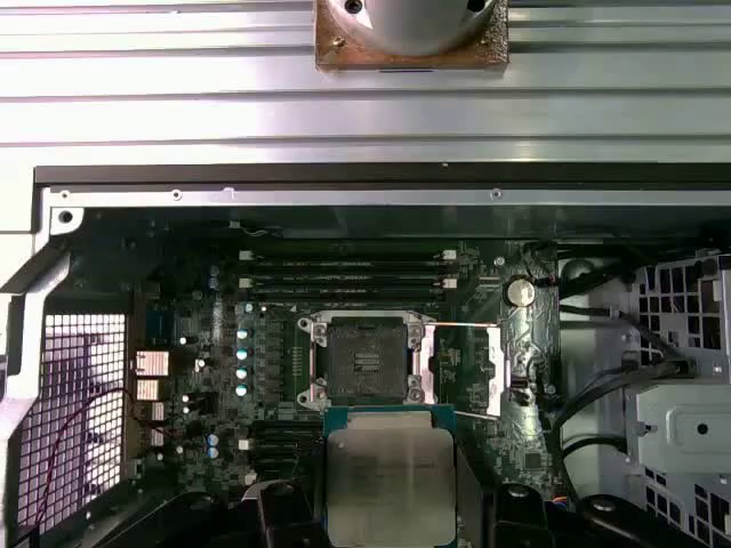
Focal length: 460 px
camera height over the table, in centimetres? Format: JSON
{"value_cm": 35.4}
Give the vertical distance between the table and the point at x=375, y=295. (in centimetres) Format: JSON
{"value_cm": 1.6}
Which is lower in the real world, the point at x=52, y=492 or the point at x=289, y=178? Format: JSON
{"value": "point at x=52, y=492"}
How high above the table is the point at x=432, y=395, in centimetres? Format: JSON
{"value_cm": 2.4}
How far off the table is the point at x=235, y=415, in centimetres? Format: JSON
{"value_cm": 1.6}
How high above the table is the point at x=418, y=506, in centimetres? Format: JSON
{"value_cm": 20.1}
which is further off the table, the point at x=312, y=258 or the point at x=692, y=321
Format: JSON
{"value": "point at x=692, y=321"}
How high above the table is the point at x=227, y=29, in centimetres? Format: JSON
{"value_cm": 0.0}
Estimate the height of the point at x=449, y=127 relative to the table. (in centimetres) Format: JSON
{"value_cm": 0.0}
